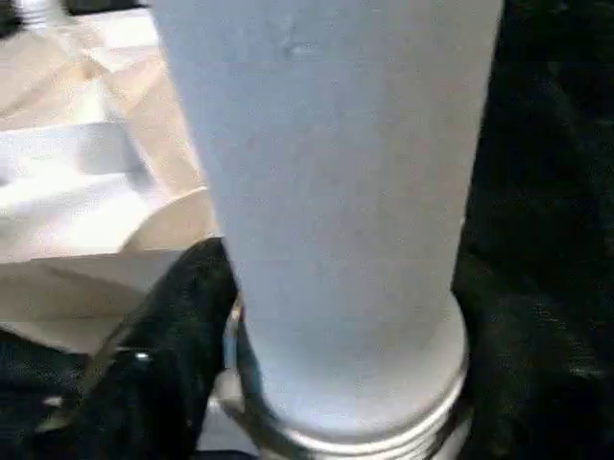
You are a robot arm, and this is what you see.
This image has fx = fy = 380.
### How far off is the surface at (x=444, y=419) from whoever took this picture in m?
Maybe 0.080 m.

